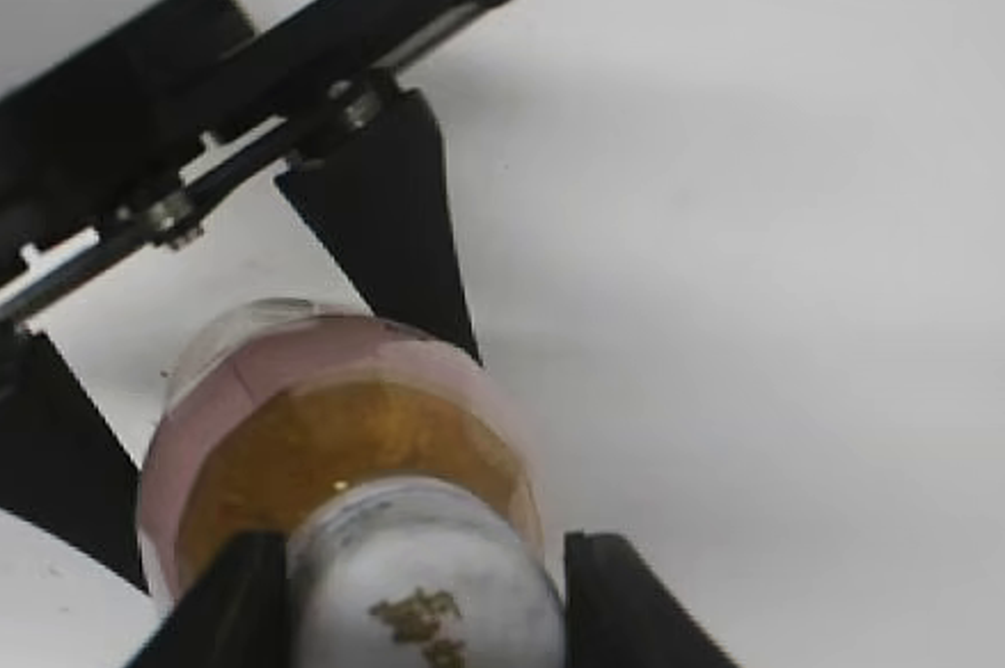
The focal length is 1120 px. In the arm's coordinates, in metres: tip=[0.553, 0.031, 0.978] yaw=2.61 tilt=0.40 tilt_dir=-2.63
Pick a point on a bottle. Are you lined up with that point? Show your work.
Bottle: pixel (339, 431)
Where the gripper would land: (429, 626)
Gap right in the picture ≈ -0.006 m
Gap up in the picture ≈ 0.018 m
Picture right, in the arm's axes = (cos(yaw), sin(yaw)) = (cos(2.61), sin(2.61)) = (-0.862, 0.507)
Picture up, in the arm's axes = (-sin(yaw), cos(yaw)) = (-0.507, -0.862)
Move = gap right × picture right + gap up × picture up = -0.006 × (-0.862, 0.507) + 0.018 × (-0.507, -0.862) = (-0.004, -0.019) m
New position = tip + move = (0.553, 0.031) + (-0.004, -0.019) = (0.549, 0.012) m
Length of the move = √((-0.004)² + (-0.019)²) = 0.019 m
Lined up (within 0.02 m)? 0.019 < 0.02, so yes
